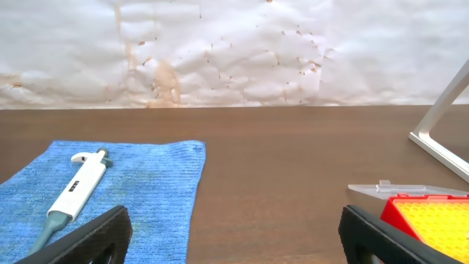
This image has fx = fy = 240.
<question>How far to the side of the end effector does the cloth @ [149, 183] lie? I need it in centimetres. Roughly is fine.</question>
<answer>left 14 centimetres</answer>
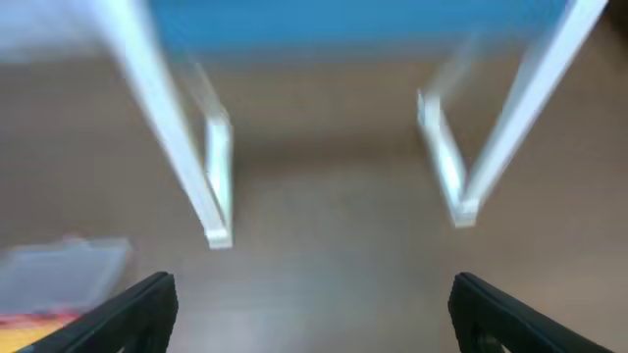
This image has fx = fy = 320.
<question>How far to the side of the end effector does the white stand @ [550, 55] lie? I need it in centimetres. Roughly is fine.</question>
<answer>right 16 centimetres</answer>
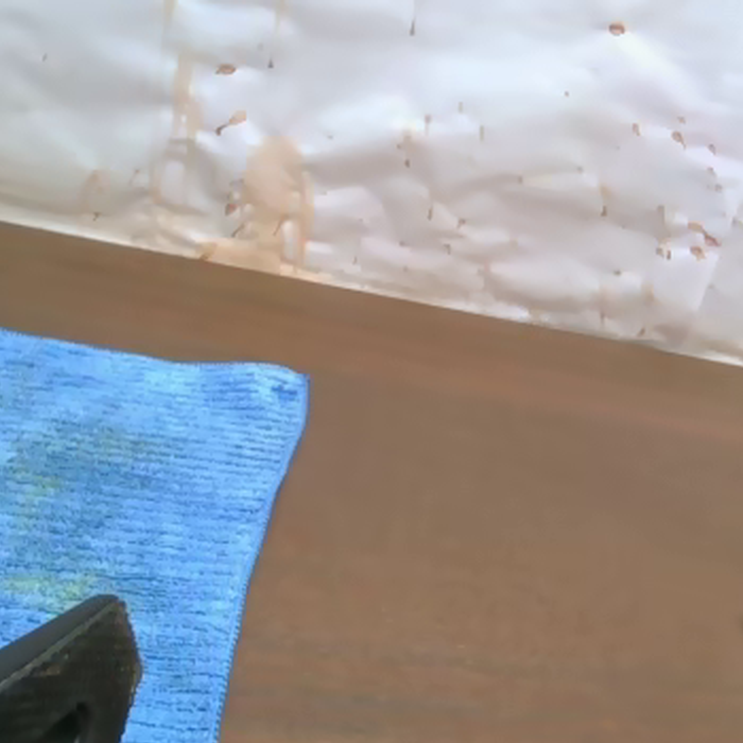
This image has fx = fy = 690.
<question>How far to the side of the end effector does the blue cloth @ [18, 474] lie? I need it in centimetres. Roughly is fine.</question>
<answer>left 22 centimetres</answer>
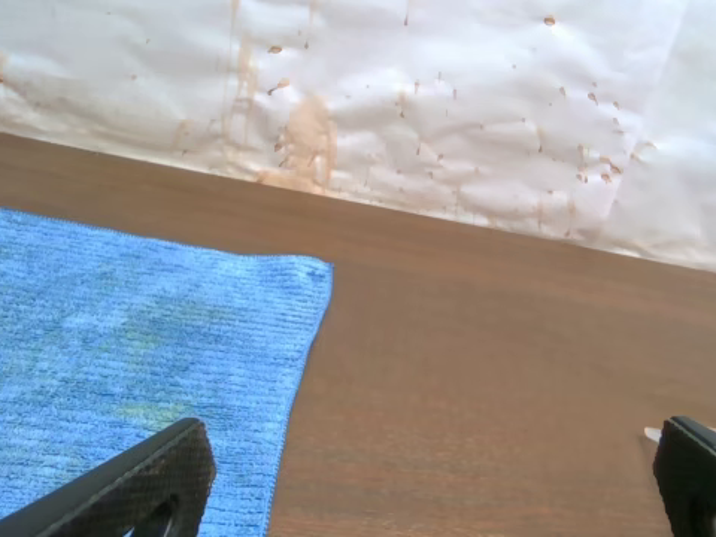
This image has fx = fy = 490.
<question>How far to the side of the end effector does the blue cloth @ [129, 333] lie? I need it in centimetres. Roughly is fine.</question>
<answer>left 22 centimetres</answer>
